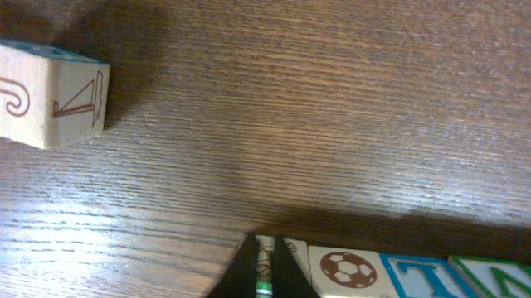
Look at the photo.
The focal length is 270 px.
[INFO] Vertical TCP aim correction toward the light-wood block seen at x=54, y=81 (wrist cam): up
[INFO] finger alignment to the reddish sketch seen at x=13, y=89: left by 3 inches, then up by 2 inches
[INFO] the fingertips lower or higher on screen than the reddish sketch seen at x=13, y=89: lower
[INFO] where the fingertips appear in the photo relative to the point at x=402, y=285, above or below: above
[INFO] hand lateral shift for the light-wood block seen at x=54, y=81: left by 3 inches
